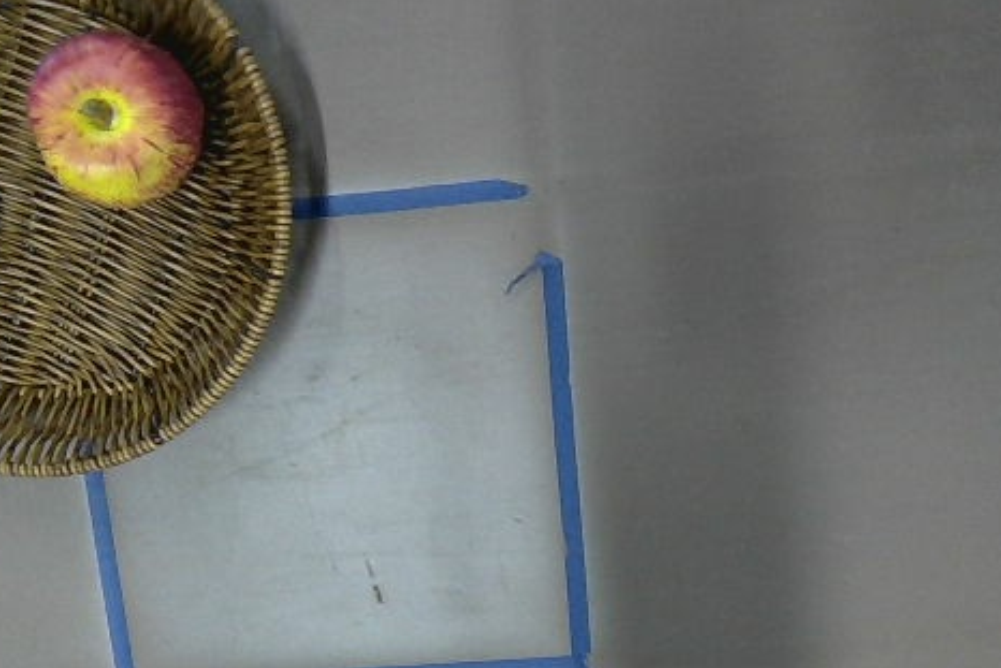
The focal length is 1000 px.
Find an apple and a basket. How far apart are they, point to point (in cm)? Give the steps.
Apple: at (119, 112), depth ≈ 40.1 cm
Basket: at (104, 323), depth ≈ 46.7 cm
Difference across the image ≈ 8.4 cm
Depth difference = 46.7 - 40.1 = 6.6 cm
Straight-line distance = √(difference across the image² + depth difference²) = √(8.4² + 6.6²) = 10.7 cm
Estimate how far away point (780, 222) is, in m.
0.456
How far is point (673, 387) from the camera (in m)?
0.472
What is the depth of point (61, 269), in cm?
46.4
